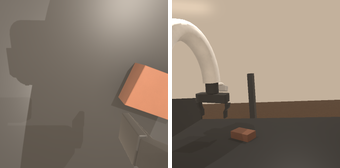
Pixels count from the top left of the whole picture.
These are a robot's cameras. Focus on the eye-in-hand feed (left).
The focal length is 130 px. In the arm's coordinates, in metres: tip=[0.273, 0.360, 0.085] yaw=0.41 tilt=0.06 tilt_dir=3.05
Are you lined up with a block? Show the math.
Block: at (146, 90)
Spot straight below the gripper: (66, 92)
Gap right in the image ≈ 0.098 m
Gap up in the image ≈ 0.014 m
Image right, in the arm's axes = (cos(yaw), sin(yaw)) = (cos(0.41), sin(0.41)) = (0.917, 0.399)
Image up, in the arm's axes = (-sin(yaw), cos(yaw)) = (-0.399, 0.917)
Move = gap right · image right + gap up · image up = 0.098 · (0.917, 0.399) + 0.014 · (-0.399, 0.917) = (0.084, 0.052) m
New position = tip + move = (0.273, 0.360) + (0.084, 0.052) = (0.357, 0.412) m
Length of the move = √(0.084² + 0.052²) = 0.099 m
Lined up (within 0.02 m)? 0.099 ≥ 0.02, so no
